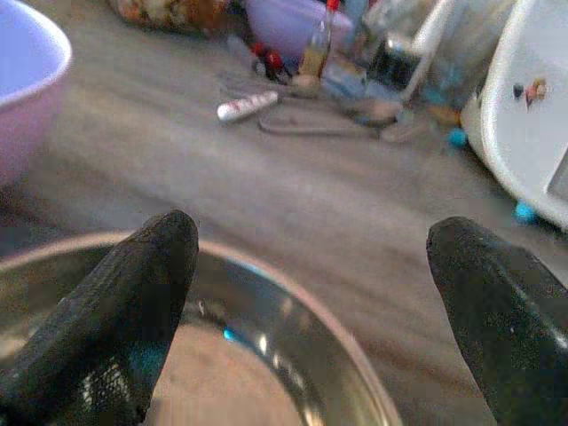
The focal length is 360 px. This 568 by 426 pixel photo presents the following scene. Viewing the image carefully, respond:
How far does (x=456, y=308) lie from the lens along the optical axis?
0.279 ft

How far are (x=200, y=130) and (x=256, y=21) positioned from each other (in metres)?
0.187

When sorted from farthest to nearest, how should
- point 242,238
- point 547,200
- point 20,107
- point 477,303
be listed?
point 547,200
point 242,238
point 20,107
point 477,303

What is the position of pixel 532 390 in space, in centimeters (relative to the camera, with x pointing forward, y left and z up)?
(6.1, -4.2, -3.1)

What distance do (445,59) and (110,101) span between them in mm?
384

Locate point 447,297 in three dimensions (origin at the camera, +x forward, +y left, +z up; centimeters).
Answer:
(9.1, -4.2, -2.3)

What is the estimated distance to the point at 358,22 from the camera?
0.430 meters

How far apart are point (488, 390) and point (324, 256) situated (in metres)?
0.118

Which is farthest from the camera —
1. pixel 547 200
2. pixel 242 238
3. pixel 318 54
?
pixel 318 54

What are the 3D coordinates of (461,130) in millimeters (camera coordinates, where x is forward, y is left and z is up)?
(393, -195, 85)

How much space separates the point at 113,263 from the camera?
6.9 cm

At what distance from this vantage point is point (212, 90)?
29.0 centimetres

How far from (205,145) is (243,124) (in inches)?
1.83

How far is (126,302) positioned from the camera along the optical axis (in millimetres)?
62

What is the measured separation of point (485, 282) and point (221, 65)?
1.029 ft

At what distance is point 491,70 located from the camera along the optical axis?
29.4 cm

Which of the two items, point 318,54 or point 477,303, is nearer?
point 477,303

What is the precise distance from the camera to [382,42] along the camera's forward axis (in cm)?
41.4

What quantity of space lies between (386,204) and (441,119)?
22.8 cm

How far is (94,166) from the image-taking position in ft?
0.616

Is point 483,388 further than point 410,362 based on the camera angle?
No

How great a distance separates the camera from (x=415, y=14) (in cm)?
41.1

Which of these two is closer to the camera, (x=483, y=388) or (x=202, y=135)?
(x=483, y=388)
